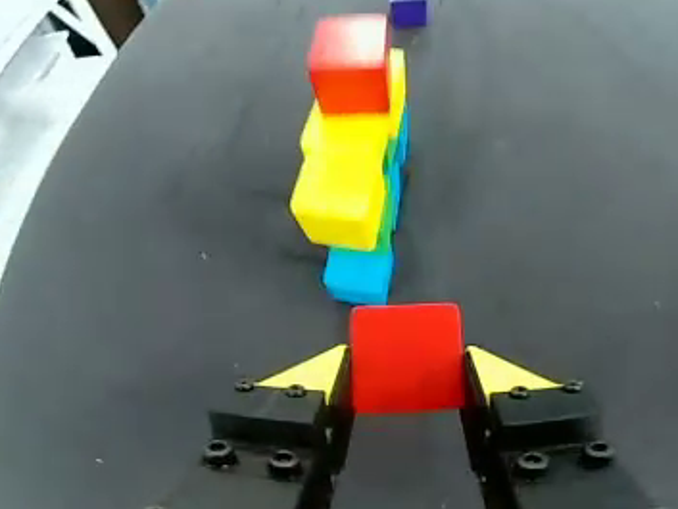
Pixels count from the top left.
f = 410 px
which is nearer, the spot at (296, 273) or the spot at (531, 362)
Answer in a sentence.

Of the spot at (531, 362) and the spot at (296, 273), the one nearer the lens is the spot at (531, 362).

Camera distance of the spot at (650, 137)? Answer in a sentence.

Looking through the camera, the spot at (650, 137) is about 0.229 m away.

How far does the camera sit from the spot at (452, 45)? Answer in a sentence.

The spot at (452, 45) lies at roughly 0.289 m from the camera.

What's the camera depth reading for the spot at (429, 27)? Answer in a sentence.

From the lens, the spot at (429, 27) is about 0.300 m away.

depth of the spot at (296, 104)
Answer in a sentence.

The spot at (296, 104) appears at a camera distance of 0.292 m.

